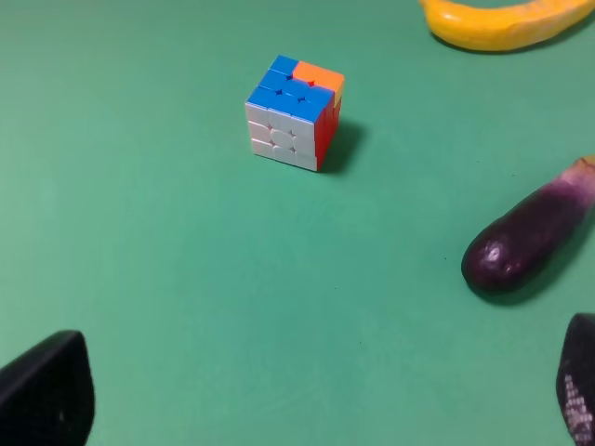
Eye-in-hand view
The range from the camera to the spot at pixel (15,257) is 16.3 inches.
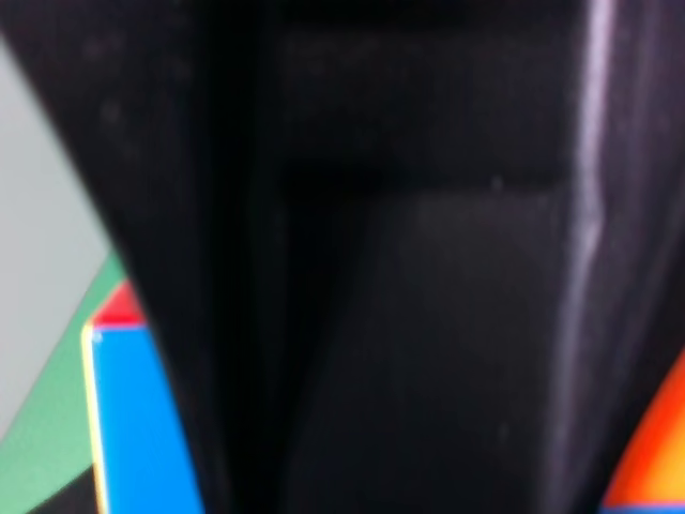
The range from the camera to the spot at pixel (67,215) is 20.7 inches.
